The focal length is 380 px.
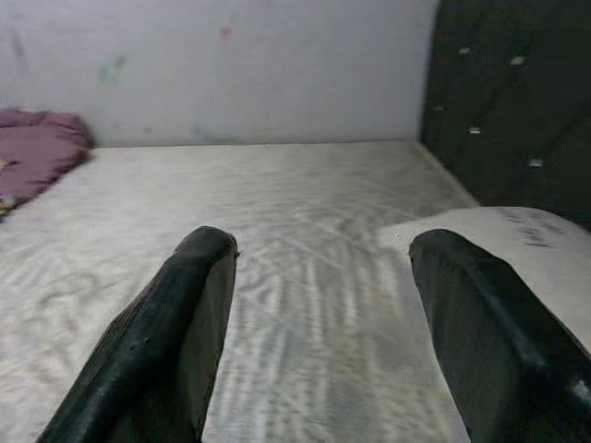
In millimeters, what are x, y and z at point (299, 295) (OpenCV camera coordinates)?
(5, 141, 680)

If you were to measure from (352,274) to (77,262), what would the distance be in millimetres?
569

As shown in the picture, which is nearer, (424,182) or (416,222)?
(416,222)

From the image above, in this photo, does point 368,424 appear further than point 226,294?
Yes

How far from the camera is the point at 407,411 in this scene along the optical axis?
489 mm

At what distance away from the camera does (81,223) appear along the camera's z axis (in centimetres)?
91.9

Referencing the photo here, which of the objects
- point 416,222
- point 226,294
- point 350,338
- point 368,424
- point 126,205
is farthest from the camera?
point 126,205

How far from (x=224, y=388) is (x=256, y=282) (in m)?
0.224

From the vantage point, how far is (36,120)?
1337mm

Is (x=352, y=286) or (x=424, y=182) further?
(x=424, y=182)

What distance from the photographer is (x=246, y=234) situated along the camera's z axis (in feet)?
2.806

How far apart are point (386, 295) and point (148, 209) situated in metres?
0.634

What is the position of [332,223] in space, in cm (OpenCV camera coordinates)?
(8.5, 1.5, 88.8)

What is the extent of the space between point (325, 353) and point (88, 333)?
38.6 cm

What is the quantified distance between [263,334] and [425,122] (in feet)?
3.239

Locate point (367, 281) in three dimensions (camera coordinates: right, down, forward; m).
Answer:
(0.135, 0.120, 0.714)

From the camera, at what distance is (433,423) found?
475mm

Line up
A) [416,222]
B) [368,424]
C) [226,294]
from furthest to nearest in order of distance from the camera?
[416,222] → [368,424] → [226,294]

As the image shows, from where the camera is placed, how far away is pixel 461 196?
0.983 m

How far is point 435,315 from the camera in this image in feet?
0.302

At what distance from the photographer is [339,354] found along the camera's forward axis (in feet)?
1.857

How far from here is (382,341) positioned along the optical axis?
58.8 centimetres

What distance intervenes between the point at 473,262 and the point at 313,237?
76.6 centimetres
